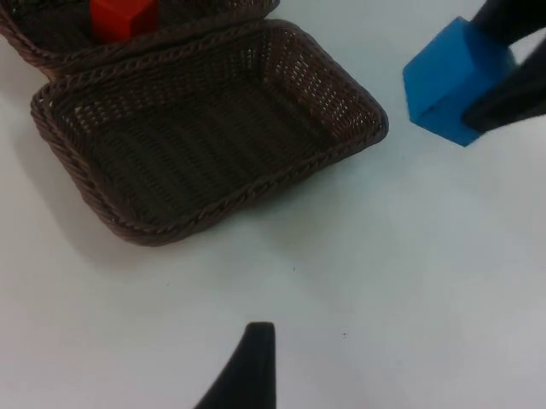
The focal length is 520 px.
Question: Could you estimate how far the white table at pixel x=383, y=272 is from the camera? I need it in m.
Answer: 0.484 m.

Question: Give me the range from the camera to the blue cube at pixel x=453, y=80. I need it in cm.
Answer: 30.3 cm.

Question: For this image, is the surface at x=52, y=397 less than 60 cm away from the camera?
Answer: Yes.

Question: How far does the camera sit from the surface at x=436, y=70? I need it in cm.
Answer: 31.8 cm.

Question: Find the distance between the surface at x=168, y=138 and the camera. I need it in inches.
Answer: 20.2 in.

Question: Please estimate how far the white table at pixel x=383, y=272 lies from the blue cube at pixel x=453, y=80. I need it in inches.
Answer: 8.8 in.

